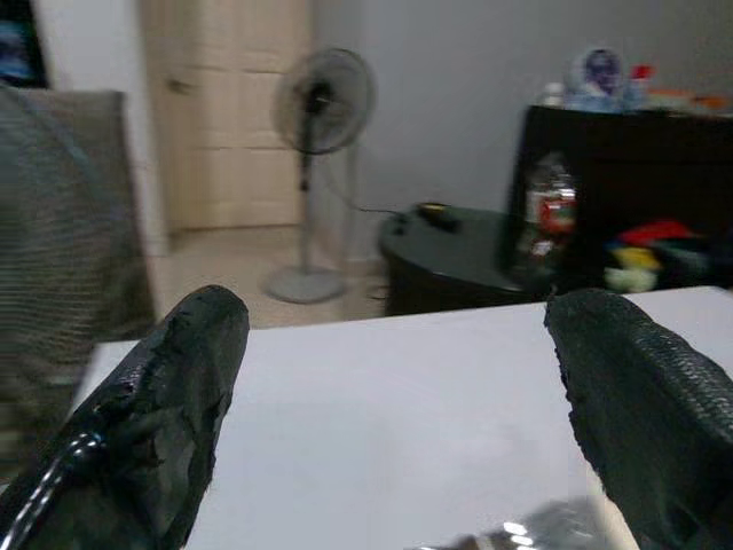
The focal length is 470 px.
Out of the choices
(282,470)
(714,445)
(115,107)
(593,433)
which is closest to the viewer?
(714,445)

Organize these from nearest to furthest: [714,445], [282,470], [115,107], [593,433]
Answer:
[714,445] → [593,433] → [282,470] → [115,107]

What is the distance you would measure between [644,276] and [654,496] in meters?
1.22

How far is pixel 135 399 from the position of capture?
0.200ft

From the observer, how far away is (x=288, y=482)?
0.27 meters

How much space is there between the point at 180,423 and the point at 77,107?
87.5 cm

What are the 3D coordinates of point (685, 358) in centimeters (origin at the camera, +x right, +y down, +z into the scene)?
(4.6, 1.2, 6.7)

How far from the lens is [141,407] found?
6.1 centimetres

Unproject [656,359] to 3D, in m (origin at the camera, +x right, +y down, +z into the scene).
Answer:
(0.043, 0.013, 0.069)

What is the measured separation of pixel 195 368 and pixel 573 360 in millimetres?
69

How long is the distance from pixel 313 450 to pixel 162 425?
0.25m

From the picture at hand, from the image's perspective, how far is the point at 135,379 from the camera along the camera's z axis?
0.207ft

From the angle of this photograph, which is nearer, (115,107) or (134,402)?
(134,402)

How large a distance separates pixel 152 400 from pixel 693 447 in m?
0.07

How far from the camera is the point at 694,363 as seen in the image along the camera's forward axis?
0.07 meters

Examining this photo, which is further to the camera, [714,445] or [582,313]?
[582,313]

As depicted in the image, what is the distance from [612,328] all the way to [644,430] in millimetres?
17

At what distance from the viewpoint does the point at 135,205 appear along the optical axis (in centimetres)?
85.1

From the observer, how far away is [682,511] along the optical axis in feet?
0.21

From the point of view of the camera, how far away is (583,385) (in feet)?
0.28

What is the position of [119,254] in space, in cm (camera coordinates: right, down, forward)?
(-42.6, -3.0, 80.2)

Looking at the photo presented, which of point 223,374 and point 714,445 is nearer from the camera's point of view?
point 714,445

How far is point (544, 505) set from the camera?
0.27m
